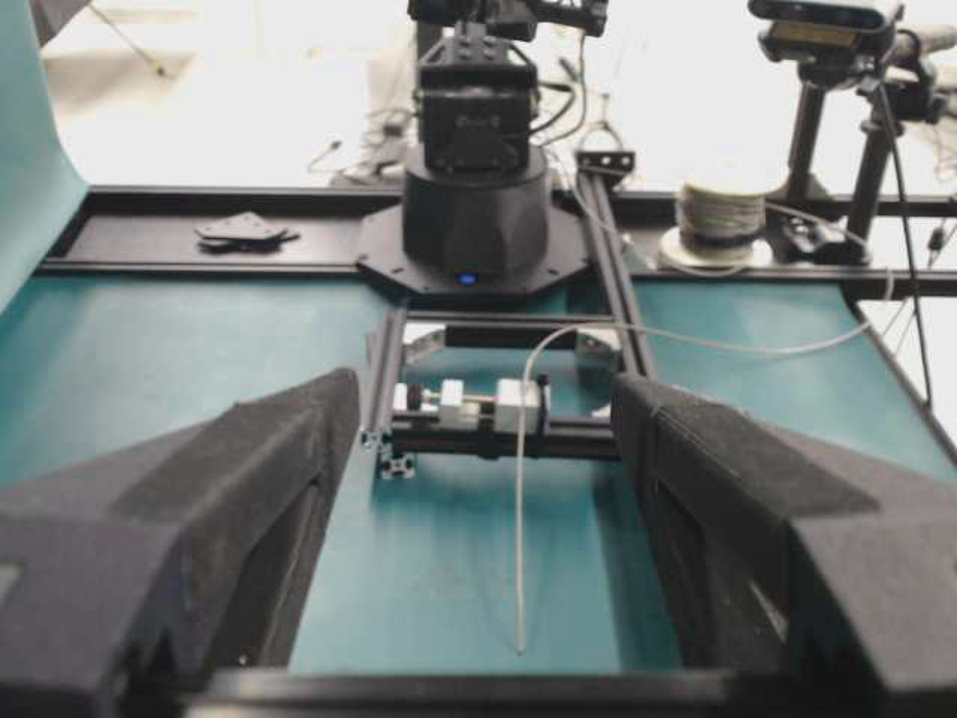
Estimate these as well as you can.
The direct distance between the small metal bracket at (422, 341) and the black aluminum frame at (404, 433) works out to 0.115 meters.
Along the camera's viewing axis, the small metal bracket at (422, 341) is 0.677 meters out.
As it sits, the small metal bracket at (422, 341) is 0.030 meters tall.
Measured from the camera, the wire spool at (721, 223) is 0.824 meters away.
